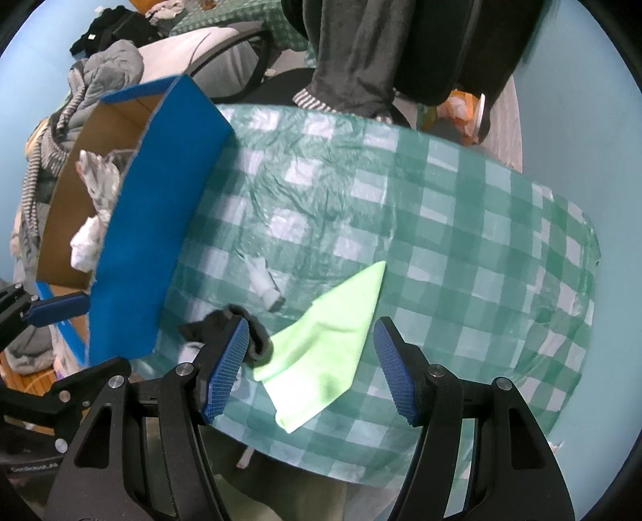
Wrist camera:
<question>For this image, determine the depth of the checkered counter @ x=461, y=249. Answer in centimetres.</question>
<answer>20.6 centimetres from the camera.</answer>
<question>Compare the depth of the surface at x=305, y=122 and the lime-green cloth @ x=325, y=348; which is closer to the camera?</question>
<answer>That would be the lime-green cloth @ x=325, y=348.</answer>
<question>If I'm looking through this camera, how far away is the surface at x=458, y=388? Answer in centimetres.</question>
<answer>Roughly 6.2 centimetres from the viewpoint.</answer>
<question>Say the depth of the surface at x=503, y=258. Answer in centimetres.</question>
<answer>Around 19.5 centimetres.</answer>
<question>How far away does the surface at x=112, y=166 sit from the point where this was shot? Answer in centimetres.</question>
<answer>Somewhere near 20.3 centimetres.</answer>
<question>For this image, determine the depth of the surface at x=255, y=201. Answer in centimetres.</question>
<answer>Approximately 25.1 centimetres.</answer>
